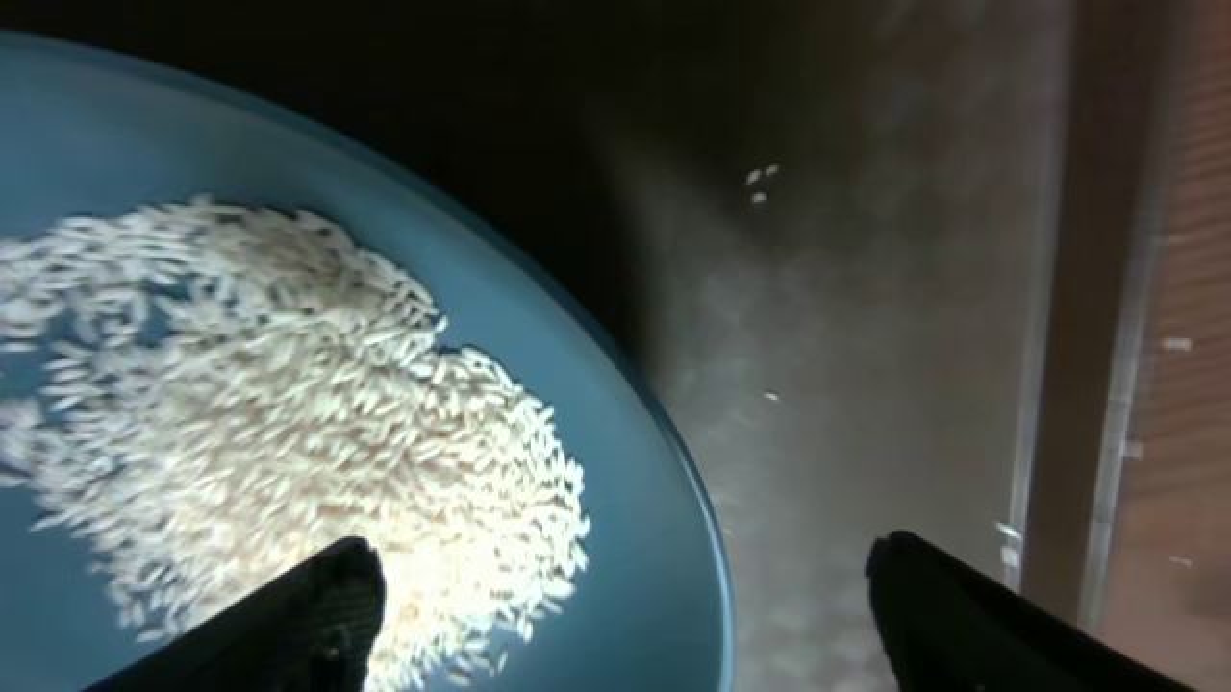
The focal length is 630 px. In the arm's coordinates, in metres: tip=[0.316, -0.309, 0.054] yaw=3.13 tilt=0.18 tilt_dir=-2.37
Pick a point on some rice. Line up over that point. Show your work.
Rice: at (266, 433)
Spot straight below the gripper: (591, 445)
Gap right in the picture ≈ -0.070 m
Gap up in the picture ≈ 0.000 m
Picture right, in the arm's axes = (cos(yaw), sin(yaw)) = (cos(3.13), sin(3.13)) = (-1.000, 0.012)
Picture up, in the arm's axes = (-sin(yaw), cos(yaw)) = (-0.012, -1.000)
Move = gap right × picture right + gap up × picture up = -0.070 × (-1.000, 0.012) + 0.000 × (-0.012, -1.000) = (0.070, -0.001) m
New position = tip + move = (0.316, -0.309) + (0.070, -0.001) = (0.386, -0.310) m
Distance to move = √(0.070² + (-0.001)²) = 0.070 m
Lined up already (within 0.02 m)? 0.070 ≥ 0.02, so no
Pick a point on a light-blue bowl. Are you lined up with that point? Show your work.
Light-blue bowl: at (125, 135)
Spot straight below the gripper: (591, 445)
Gap right in the picture ≈ -0.083 m
Gap up in the picture ≈ 0.062 m
Picture right, in the arm's axes = (cos(yaw), sin(yaw)) = (cos(3.13), sin(3.13)) = (-1.000, 0.012)
Picture up, in the arm's axes = (-sin(yaw), cos(yaw)) = (-0.012, -1.000)
Move = gap right × picture right + gap up × picture up = -0.083 × (-1.000, 0.012) + 0.062 × (-0.012, -1.000) = (0.082, -0.063) m
New position = tip + move = (0.316, -0.309) + (0.082, -0.063) = (0.398, -0.372) m
Distance to move = √(0.082² + (-0.063)²) = 0.103 m
Lined up (within 0.02 m)? 0.103 ≥ 0.02, so no
